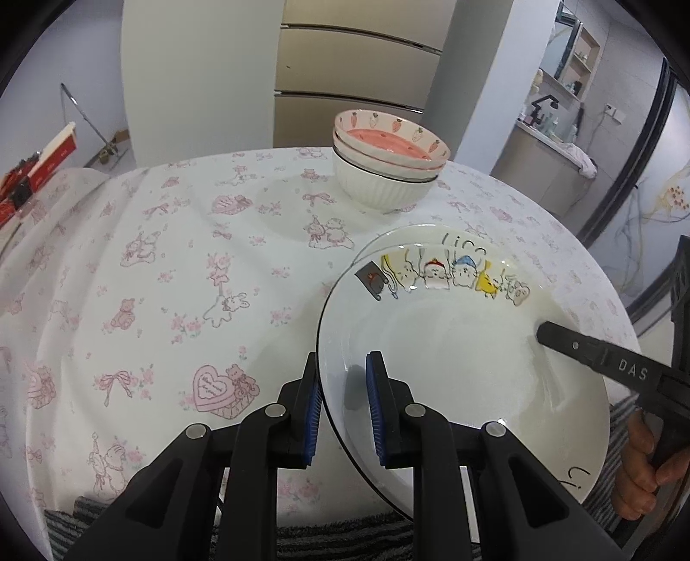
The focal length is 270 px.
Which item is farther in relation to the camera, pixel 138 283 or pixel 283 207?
pixel 283 207

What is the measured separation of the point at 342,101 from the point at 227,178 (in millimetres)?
665

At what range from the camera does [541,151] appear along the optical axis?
0.927m

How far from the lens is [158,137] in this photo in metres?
1.055

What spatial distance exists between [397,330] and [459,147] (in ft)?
3.753

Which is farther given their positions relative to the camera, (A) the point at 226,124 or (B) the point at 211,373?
(A) the point at 226,124

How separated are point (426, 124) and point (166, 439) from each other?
5.213 feet

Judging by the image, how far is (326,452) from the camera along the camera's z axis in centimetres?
14.1

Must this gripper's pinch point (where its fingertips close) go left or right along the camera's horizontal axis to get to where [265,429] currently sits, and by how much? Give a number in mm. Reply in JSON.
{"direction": "left", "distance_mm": 23}

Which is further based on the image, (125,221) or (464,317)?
(125,221)

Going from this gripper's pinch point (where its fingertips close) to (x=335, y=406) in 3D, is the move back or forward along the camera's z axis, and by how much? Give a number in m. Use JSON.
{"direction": "back", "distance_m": 0.027}

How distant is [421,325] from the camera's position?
0.179 m

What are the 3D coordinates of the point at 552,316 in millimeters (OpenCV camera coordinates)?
(168, 21, 166)

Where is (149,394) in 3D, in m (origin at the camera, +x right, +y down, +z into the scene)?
(-0.135, 0.071, 0.136)

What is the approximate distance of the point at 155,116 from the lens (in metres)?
0.944

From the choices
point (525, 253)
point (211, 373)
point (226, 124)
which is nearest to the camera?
point (211, 373)

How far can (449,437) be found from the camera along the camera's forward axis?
0.208 ft

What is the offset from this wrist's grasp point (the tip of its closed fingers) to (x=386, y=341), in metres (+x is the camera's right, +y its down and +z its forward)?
(0.026, -0.003, 0.032)

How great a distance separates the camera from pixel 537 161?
0.986 metres

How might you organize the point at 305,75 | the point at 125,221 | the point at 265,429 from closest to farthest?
the point at 265,429 → the point at 125,221 → the point at 305,75

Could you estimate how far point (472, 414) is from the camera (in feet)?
0.480

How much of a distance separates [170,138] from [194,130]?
164mm

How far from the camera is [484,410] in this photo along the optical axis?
14.8 centimetres

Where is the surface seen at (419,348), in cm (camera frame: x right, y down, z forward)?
(5.0, 3.8, 16.9)

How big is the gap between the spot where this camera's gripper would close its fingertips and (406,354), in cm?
5.2

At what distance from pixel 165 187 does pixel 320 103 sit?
68.3 centimetres

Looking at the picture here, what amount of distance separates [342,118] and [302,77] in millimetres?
644
